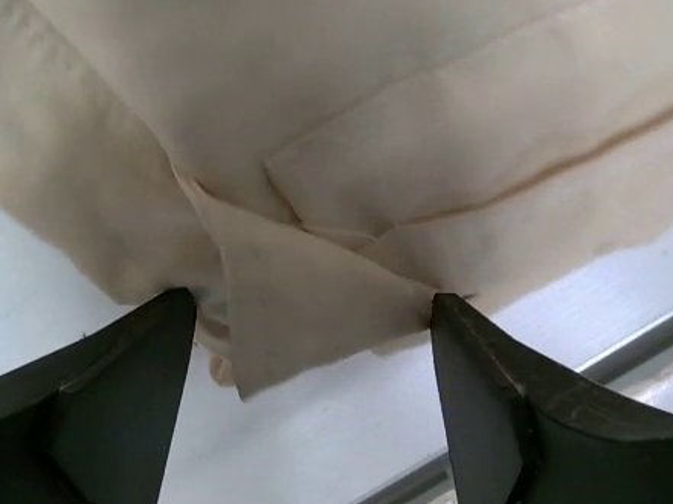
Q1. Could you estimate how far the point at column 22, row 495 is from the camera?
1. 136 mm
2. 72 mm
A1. 2

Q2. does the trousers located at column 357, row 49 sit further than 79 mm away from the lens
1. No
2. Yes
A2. 2

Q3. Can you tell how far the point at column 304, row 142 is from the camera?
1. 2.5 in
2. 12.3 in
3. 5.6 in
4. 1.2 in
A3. 3

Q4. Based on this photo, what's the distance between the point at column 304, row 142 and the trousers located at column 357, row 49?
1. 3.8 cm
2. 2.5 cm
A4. 2

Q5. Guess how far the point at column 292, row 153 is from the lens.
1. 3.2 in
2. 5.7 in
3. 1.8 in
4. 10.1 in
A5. 2

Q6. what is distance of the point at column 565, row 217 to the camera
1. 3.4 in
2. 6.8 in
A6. 2

